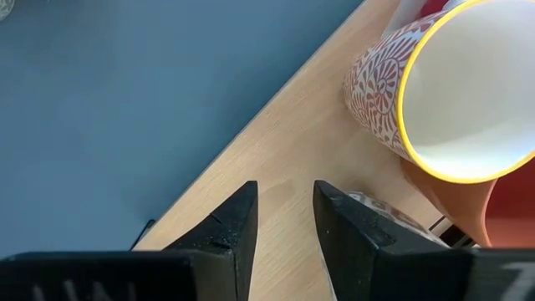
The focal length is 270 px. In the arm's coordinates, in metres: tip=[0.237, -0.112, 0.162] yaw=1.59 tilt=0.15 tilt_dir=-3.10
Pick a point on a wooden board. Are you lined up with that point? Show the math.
Wooden board: at (292, 159)
Going straight down, the gripper lands at: (280, 140)
Gap right in the image ~ 0.011 m
Gap up in the image ~ -0.017 m
Image right, in the arm's axes = (cos(yaw), sin(yaw)) = (cos(1.59), sin(1.59)) = (-0.019, 1.000)
Image up, in the arm's axes = (-sin(yaw), cos(yaw)) = (-1.000, -0.019)
Move = gap right * image right + gap up * image up = 0.011 * (-0.019, 1.000) + (-0.017) * (-1.000, -0.019) = (0.017, 0.011) m
New position = tip + move = (0.237, -0.112) + (0.017, 0.011) = (0.254, -0.101) m
Length of the move = sqrt(0.017**2 + 0.011**2) = 0.02025 m
Lined up (within 0.02 m)? 0.02025 >= 0.02, so no
